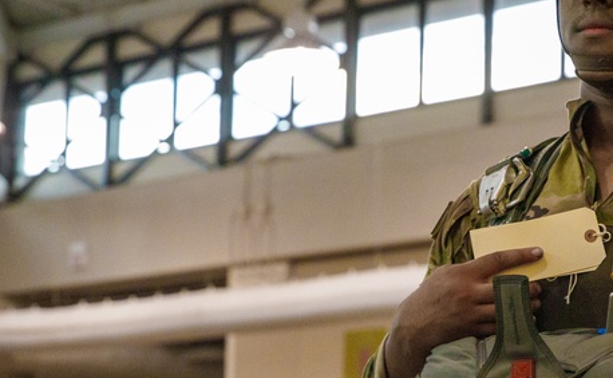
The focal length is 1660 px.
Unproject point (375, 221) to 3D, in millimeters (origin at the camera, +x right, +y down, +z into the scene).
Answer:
(878, 417, 21132)

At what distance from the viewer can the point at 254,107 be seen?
23.9 m

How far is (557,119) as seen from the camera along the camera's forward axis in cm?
1842

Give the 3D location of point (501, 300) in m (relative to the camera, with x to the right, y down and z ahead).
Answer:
(0.29, 0.17, 2.49)

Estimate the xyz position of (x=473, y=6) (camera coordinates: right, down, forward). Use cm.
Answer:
(218, -239, 2156)

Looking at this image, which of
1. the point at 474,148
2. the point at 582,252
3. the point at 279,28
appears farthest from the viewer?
the point at 279,28

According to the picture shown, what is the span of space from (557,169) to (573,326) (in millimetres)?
408

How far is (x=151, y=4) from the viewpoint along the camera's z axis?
25527 mm

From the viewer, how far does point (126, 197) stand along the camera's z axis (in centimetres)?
2420

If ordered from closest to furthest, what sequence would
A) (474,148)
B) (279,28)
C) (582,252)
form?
1. (582,252)
2. (474,148)
3. (279,28)

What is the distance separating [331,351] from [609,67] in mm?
18994

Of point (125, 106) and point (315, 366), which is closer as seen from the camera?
point (315, 366)

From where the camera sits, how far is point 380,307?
18.2 m

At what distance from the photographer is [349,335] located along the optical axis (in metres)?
21.1

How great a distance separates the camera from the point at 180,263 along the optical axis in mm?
23331

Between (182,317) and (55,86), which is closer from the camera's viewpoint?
(182,317)

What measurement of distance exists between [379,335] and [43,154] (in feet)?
27.9

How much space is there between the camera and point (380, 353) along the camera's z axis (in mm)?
2882

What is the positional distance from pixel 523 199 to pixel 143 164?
73.3ft

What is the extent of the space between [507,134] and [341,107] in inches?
150

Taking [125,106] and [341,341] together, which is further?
[125,106]

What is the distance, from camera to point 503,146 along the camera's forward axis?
64.3ft

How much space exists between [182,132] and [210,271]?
99.9 inches
